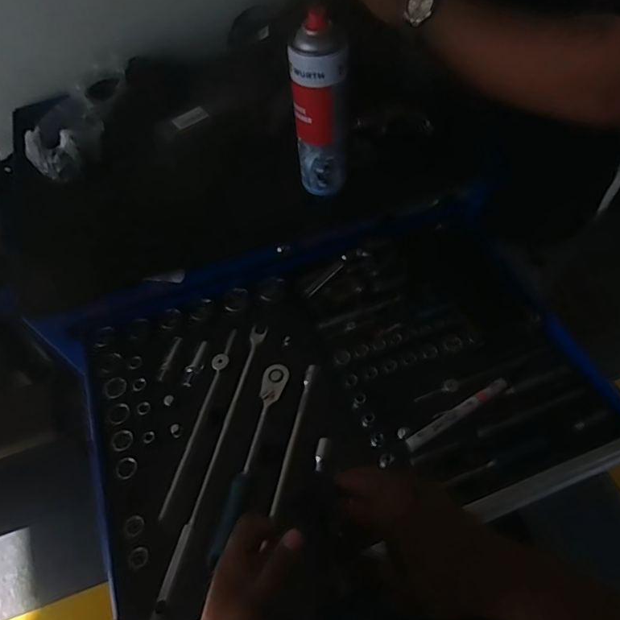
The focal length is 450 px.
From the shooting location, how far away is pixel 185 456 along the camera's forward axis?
0.523 metres

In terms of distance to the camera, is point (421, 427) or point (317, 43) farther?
point (421, 427)

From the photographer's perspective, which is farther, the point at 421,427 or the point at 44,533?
the point at 44,533

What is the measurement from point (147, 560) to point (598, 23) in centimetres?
71.2

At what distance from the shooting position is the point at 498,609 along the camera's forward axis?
0.321 m

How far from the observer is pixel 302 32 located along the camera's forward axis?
1.583 ft

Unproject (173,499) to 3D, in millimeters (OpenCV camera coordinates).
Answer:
(-151, 211, 496)

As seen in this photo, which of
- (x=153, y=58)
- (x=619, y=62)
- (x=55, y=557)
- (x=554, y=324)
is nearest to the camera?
(x=619, y=62)

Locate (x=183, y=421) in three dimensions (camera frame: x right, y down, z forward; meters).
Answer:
(-0.154, 0.136, 0.545)

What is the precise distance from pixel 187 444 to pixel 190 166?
1.560 feet

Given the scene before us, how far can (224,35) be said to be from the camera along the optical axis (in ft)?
2.595

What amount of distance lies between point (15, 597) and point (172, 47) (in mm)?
1411

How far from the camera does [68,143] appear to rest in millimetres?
645

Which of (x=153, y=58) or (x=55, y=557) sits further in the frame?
(x=55, y=557)

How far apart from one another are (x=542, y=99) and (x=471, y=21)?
142 millimetres

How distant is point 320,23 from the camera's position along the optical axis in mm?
472

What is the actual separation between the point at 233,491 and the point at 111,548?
0.437 feet

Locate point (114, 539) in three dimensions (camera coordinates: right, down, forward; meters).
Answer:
(-0.202, 0.238, 0.463)

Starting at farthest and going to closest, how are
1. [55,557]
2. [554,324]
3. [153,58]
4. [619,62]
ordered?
1. [55,557]
2. [153,58]
3. [554,324]
4. [619,62]

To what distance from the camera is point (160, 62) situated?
0.783 m

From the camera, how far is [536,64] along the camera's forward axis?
536 mm

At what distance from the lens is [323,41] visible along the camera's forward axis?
480mm

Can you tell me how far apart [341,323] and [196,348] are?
19.8 centimetres
